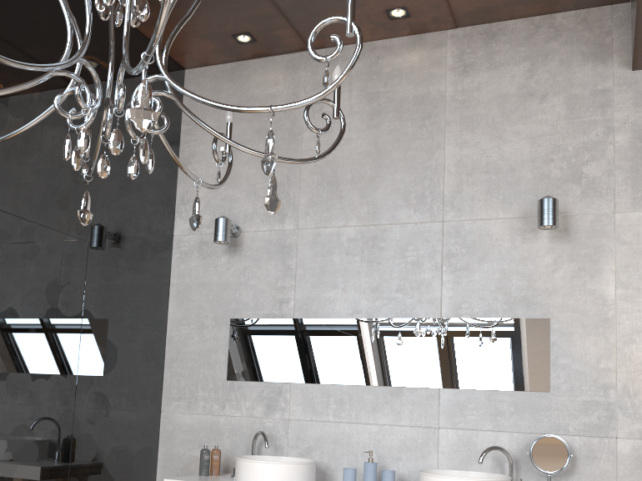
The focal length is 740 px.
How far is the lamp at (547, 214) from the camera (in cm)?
377.5
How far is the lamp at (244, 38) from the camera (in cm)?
446.6
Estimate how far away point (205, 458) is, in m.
4.131
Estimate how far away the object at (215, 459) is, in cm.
421.1
